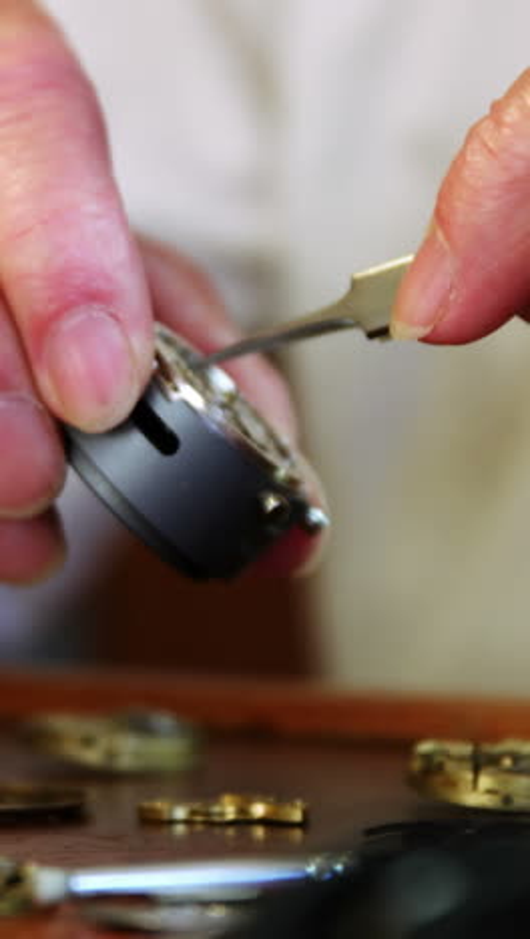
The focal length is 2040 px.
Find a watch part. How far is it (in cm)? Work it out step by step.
Position in the image: (117, 741)
Endpoints: (23, 733), (199, 747)
Size in pixels = sqrt((199 - 23)**2 + (747 - 733)**2) = 177 px
Real size ~ 2.5 cm
Distance from the camera = focal length * real size / size in pixels = 2040 * 2.5 / 177 = 28.8 cm
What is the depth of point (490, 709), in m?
0.293
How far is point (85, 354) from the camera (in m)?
0.249
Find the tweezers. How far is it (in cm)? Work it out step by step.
Position in the image: (332, 318)
Endpoints: (197, 366), (410, 261)
Size in pixels = sqrt((410 - 197)**2 + (366 - 261)**2) = 237 px
Real size ~ 2.9 cm
Distance from the camera = focal length * real size / size in pixels = 2040 * 2.9 / 237 = 25.0 cm
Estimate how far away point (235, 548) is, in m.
0.250
